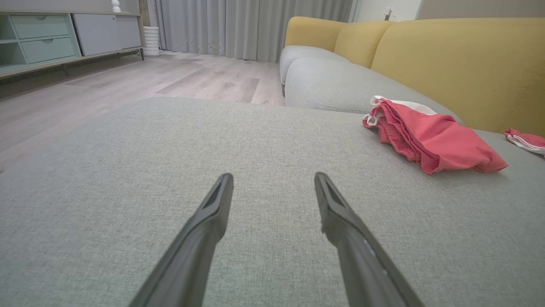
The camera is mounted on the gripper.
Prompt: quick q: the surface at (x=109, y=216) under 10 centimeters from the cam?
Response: Nope.

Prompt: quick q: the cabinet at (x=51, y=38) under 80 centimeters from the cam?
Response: Nope.

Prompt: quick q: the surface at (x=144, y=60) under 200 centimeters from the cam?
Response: Nope.

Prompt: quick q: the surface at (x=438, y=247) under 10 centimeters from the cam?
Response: Nope.

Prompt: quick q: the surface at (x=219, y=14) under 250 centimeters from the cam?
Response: Nope.

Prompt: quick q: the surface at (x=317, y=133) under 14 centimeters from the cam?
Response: Nope.

